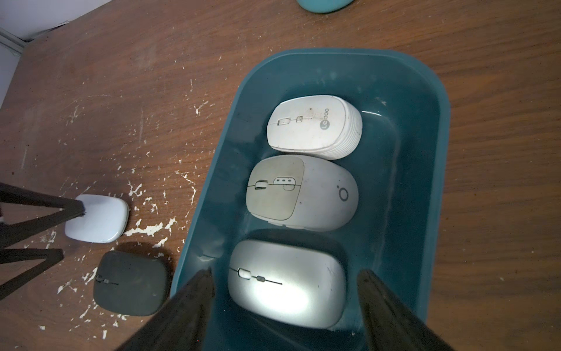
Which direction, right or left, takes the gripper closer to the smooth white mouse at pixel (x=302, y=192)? right
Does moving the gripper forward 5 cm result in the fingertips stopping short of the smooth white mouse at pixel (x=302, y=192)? yes
